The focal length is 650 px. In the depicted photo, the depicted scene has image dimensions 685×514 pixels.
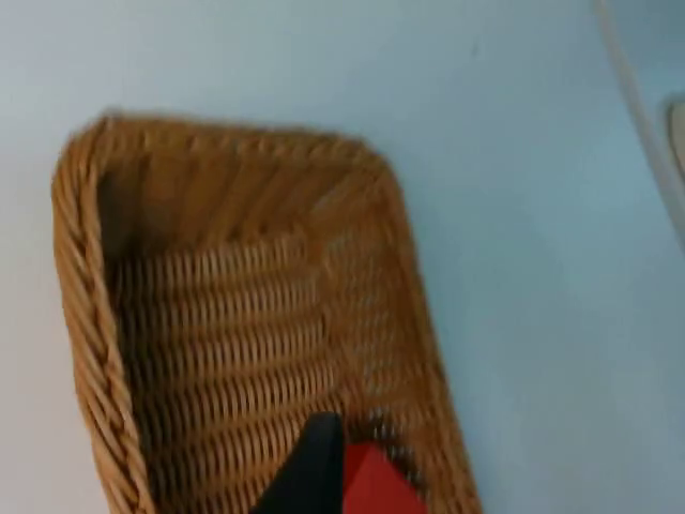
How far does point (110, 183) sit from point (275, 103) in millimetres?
174

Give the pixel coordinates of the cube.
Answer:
(375, 487)

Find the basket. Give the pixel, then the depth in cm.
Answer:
(91, 322), 26.2 cm

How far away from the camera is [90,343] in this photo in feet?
0.852

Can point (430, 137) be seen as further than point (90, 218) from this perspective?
Yes

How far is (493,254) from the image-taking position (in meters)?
0.563

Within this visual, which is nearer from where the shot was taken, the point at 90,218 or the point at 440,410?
the point at 90,218

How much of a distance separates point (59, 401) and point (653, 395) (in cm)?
57.5

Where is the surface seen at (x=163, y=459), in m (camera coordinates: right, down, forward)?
(-0.088, 0.092, 0.318)

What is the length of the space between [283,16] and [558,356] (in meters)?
0.361

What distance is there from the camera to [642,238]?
766 millimetres

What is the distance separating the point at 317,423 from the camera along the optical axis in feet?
0.357

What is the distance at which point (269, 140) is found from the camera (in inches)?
13.48

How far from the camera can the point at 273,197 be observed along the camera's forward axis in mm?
372

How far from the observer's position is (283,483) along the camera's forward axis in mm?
89

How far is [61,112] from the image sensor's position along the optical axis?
34.1 cm

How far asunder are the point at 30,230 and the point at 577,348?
0.470 meters

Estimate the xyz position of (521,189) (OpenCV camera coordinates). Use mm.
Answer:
(166, -76, 624)

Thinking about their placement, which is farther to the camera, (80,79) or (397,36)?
(397,36)
